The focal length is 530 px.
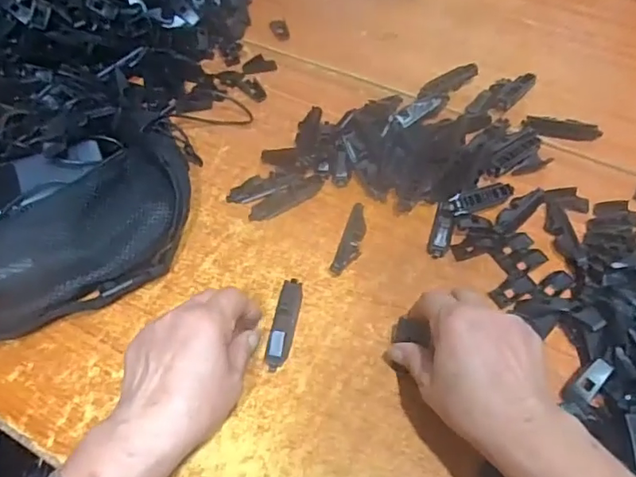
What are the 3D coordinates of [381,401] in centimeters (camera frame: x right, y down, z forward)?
(4.9, 12.6, 41.0)

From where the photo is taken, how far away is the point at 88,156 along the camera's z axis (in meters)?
0.505

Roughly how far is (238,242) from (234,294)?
12.3 cm

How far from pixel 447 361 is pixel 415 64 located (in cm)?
44.9

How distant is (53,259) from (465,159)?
0.390m

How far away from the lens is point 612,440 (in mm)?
391

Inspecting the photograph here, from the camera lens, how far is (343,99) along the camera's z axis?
63.6 centimetres

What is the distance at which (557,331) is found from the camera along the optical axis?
44.2cm

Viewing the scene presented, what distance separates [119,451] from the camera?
30.7cm

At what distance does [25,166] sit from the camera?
1.569 feet

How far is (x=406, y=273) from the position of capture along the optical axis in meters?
0.482

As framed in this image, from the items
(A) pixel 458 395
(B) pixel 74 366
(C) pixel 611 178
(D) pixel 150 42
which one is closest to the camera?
(A) pixel 458 395

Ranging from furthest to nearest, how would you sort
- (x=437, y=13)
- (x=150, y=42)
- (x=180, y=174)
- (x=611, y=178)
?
(x=437, y=13) → (x=150, y=42) → (x=611, y=178) → (x=180, y=174)

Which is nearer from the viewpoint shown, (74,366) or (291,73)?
(74,366)

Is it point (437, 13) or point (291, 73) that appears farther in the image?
point (437, 13)

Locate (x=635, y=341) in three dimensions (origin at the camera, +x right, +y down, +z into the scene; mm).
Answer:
(238, 77, 398)

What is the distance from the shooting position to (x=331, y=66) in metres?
0.680

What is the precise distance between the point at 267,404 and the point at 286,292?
0.096m

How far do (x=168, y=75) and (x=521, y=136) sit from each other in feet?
1.352

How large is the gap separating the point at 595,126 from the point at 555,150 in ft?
0.188

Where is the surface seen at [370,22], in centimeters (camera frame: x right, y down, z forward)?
(7.2, -29.7, 73.3)

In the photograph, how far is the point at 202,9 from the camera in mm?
692

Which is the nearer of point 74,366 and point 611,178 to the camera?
point 74,366
